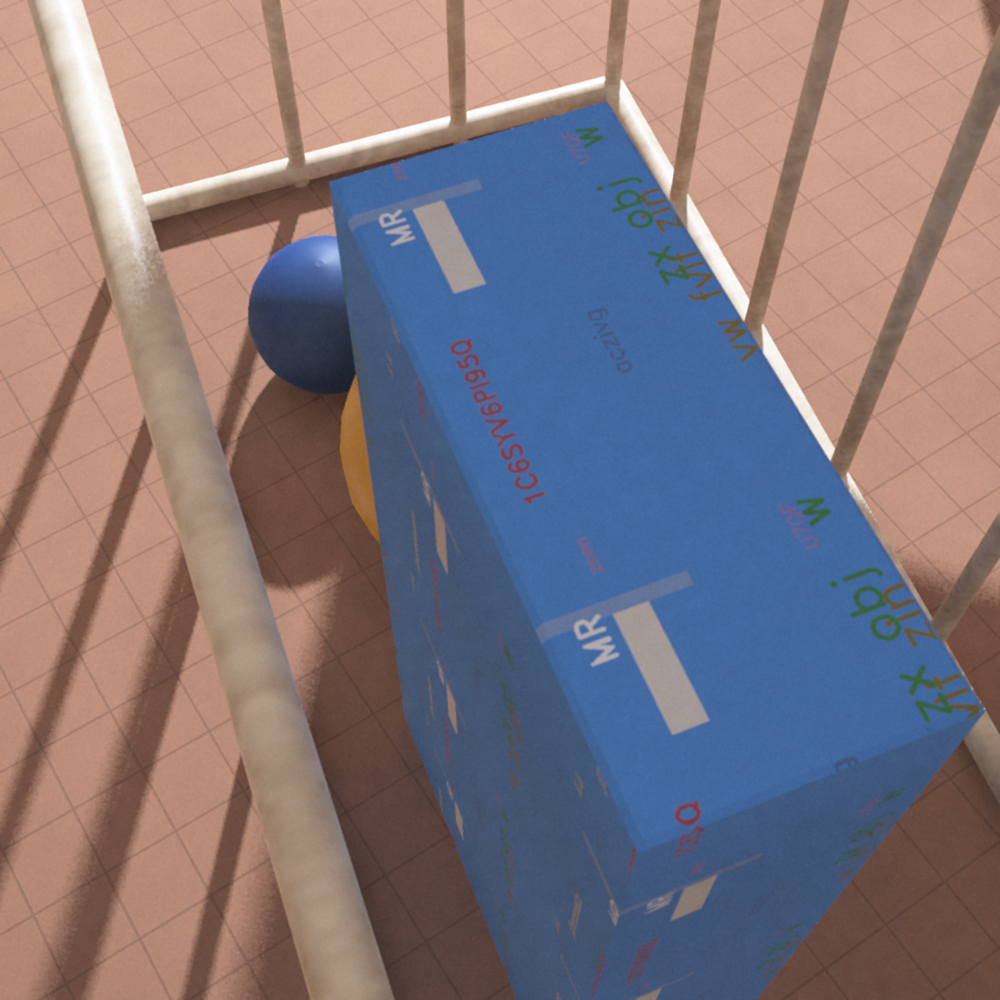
depth of the ball at 304,317
Approx. 0.336 meters.
Is it more than 0.3 meters from the camera to pixel 634,778? Answer yes or no.
No.
From where this photo was taken, how far away is the box at 621,575?
Approx. 0.143 meters.
